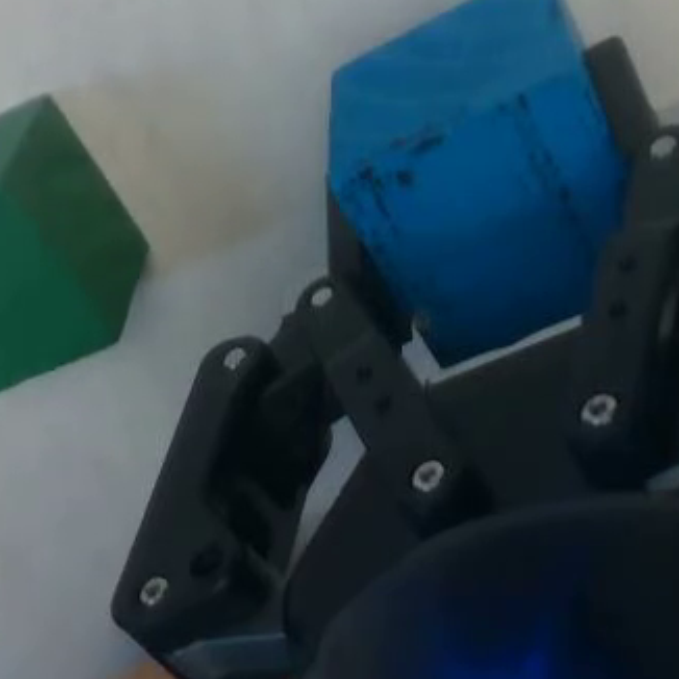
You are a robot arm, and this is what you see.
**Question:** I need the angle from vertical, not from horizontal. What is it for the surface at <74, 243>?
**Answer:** 0 deg

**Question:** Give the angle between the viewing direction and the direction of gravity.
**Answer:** 33 deg

